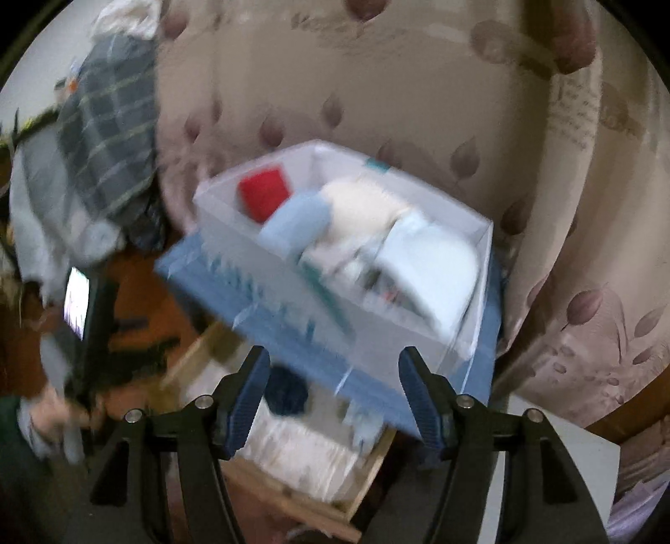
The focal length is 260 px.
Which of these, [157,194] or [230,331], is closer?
[230,331]

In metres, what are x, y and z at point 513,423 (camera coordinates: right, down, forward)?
(0.062, 0.048, 0.063)

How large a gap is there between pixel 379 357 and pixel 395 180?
252 millimetres

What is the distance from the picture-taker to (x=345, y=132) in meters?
0.487

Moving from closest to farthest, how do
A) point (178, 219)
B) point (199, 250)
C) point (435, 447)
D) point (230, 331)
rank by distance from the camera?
point (435, 447)
point (199, 250)
point (230, 331)
point (178, 219)

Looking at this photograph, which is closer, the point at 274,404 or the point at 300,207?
the point at 300,207

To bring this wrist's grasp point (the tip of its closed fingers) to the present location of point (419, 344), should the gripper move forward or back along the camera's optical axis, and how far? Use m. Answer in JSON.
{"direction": "forward", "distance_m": 0.062}

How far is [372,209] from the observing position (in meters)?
0.311

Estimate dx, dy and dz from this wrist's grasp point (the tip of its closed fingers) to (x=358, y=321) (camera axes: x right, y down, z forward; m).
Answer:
(0.020, -0.006, 0.085)

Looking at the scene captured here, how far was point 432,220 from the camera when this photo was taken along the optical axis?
13.66 inches

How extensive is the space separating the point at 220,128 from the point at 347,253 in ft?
1.733

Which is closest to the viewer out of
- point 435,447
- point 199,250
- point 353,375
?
point 435,447

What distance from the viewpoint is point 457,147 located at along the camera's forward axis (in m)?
0.374

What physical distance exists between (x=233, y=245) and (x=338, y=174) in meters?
0.227

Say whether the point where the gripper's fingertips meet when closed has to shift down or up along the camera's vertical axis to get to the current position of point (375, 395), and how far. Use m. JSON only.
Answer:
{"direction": "down", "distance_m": 0.075}

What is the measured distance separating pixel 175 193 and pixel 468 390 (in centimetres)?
87.6

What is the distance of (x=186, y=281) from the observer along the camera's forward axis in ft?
0.952

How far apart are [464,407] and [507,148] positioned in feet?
1.446

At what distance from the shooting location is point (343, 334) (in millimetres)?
237

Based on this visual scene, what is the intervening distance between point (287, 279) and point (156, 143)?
37.08 inches

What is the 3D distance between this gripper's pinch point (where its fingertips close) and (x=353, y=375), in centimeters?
13.6

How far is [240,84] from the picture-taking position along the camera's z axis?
0.428 m

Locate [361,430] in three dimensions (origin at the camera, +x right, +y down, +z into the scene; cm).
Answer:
(4.6, 23.6, 36.9)

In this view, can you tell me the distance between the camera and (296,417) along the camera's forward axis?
41.3 centimetres

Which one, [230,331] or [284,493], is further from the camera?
[230,331]

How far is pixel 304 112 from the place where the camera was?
481mm

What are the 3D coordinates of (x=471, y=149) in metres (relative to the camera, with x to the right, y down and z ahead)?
(0.241, -0.236, 0.358)
